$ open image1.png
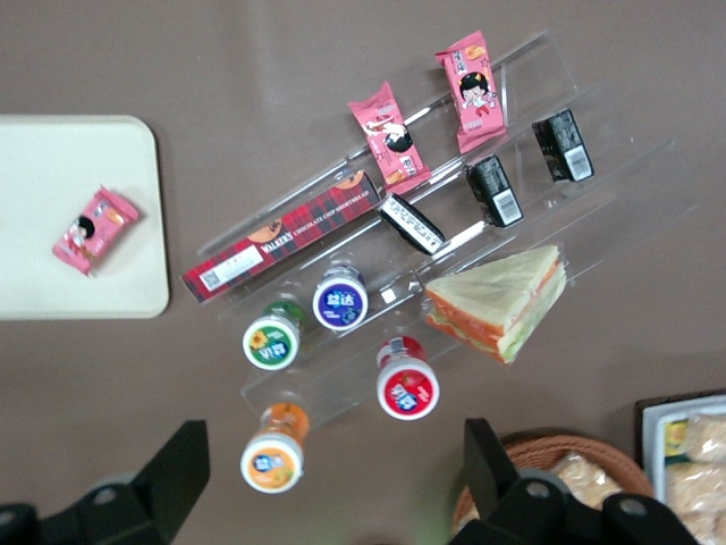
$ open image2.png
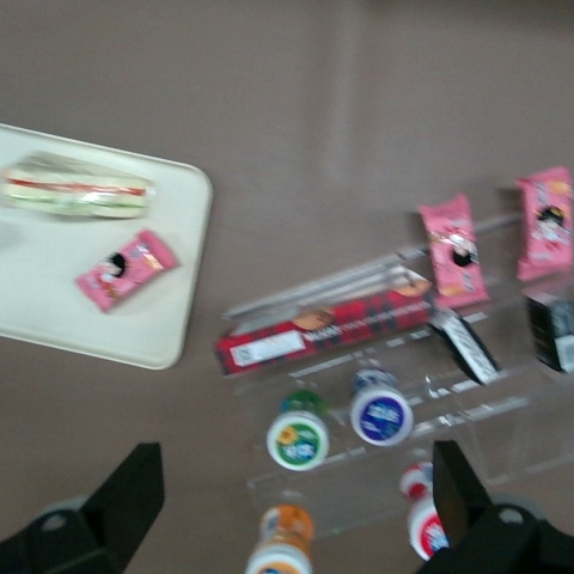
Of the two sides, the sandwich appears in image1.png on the right.
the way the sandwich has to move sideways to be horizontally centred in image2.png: right.
